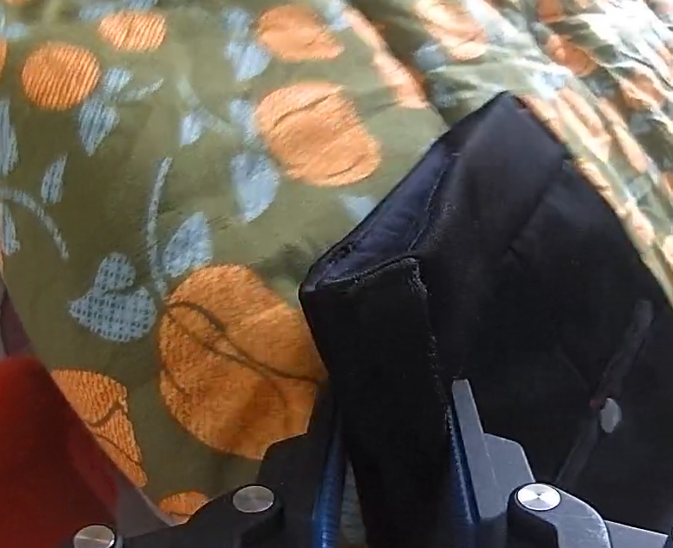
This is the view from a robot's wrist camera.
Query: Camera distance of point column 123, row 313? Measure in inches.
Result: The camera is 5.4 in from point column 123, row 313.
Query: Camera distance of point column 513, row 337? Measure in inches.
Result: The camera is 5.9 in from point column 513, row 337.
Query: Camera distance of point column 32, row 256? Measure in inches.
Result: The camera is 5.3 in from point column 32, row 256.
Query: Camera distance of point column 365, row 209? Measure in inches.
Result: The camera is 7.3 in from point column 365, row 209.
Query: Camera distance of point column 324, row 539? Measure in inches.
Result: The camera is 3.0 in from point column 324, row 539.
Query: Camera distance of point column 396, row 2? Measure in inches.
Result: The camera is 10.1 in from point column 396, row 2.
